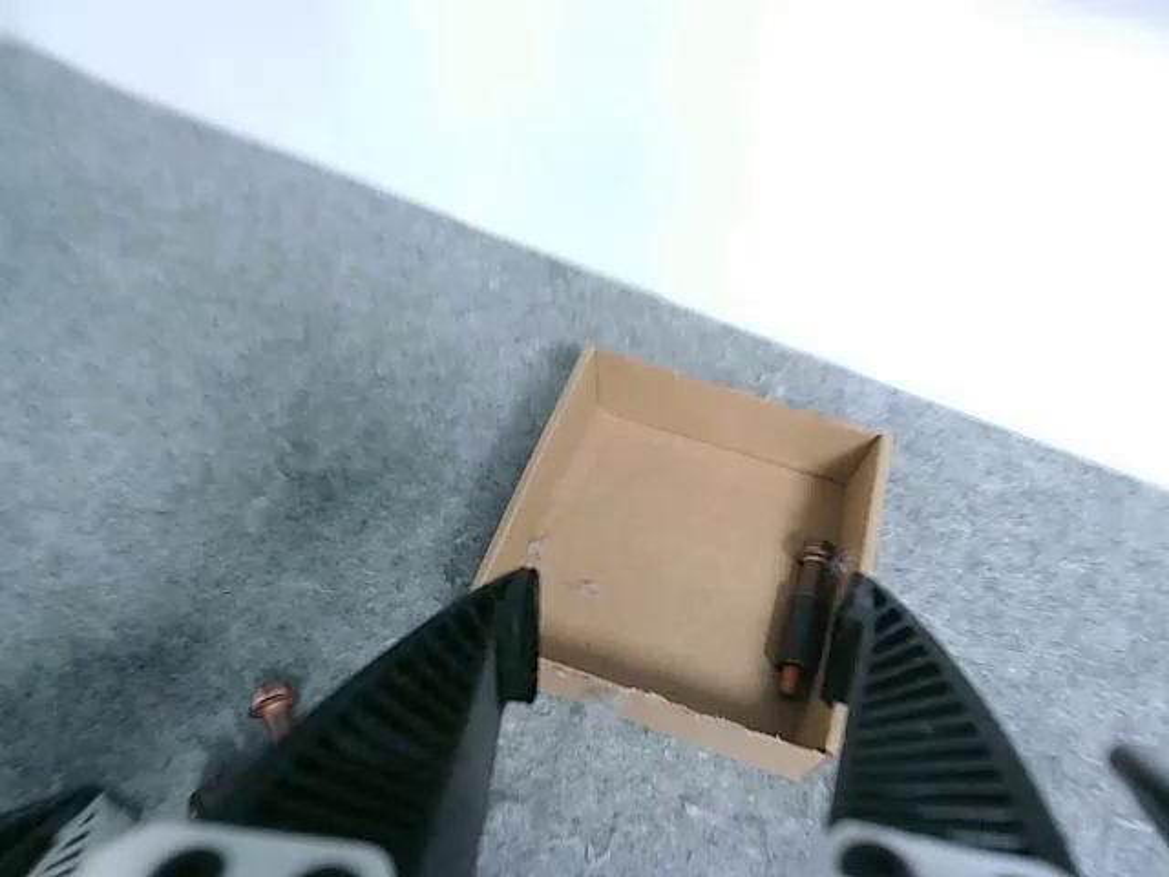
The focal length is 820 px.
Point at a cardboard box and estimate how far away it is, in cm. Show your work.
Position in the image: (671, 492)
Opposite edges: (638, 721), (739, 391)
Size in the image = sqrt((739 - 638)^2 + (721 - 391)^2) = 345 px
True size ≈ 15.5 cm
Distance from the camera = focal length * true size / size in the image = 820 * 15.5 / 345 = 36.8 cm
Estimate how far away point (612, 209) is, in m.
0.447
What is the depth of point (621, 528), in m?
0.398
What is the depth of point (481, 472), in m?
0.413
